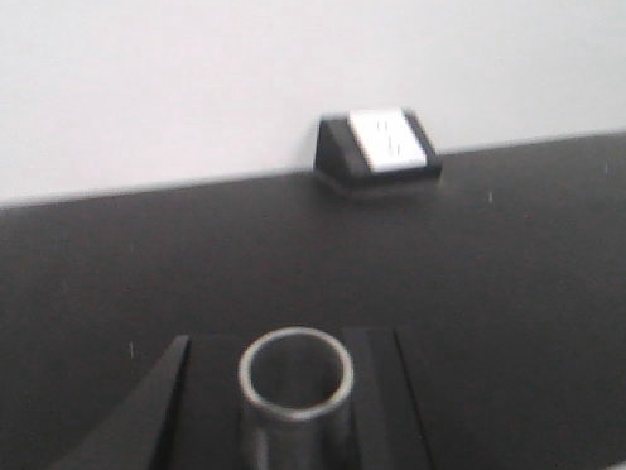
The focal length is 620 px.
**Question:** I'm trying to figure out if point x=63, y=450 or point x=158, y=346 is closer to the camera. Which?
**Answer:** point x=63, y=450

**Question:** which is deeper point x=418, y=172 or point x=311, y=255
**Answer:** point x=418, y=172

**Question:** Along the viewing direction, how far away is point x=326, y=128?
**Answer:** about 0.788 meters

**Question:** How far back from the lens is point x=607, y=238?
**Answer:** about 0.724 meters

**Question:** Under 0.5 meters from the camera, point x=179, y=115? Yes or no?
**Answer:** no

